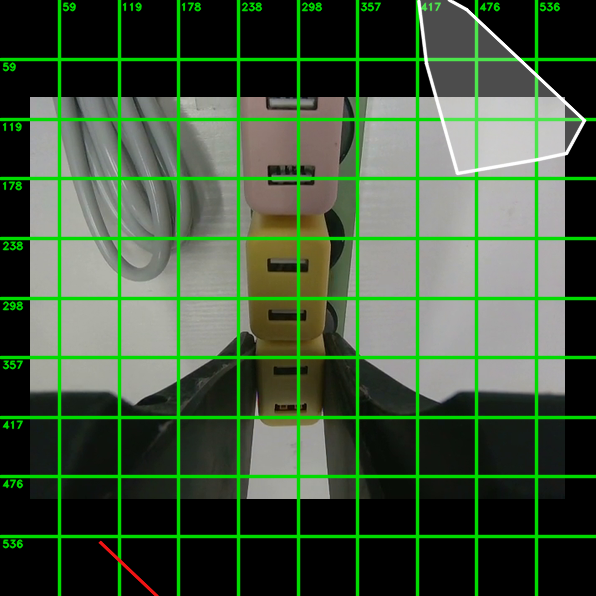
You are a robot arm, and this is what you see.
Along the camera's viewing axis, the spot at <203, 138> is 14.8 centimetres out.
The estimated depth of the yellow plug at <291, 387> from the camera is 12.3 centimetres.
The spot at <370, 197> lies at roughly 16.3 centimetres from the camera.
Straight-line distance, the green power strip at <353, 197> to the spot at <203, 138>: 7.4 centimetres.
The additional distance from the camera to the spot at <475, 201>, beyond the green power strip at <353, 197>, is 3.1 centimetres.
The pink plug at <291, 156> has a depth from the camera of 8.2 centimetres.
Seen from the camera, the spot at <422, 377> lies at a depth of 22.5 centimetres.
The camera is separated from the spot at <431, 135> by 15.0 centimetres.
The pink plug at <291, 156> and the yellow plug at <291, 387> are 8.0 centimetres apart.
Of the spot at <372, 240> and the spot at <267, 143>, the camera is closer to the spot at <267, 143>.
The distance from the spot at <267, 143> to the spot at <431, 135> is 10.4 centimetres.
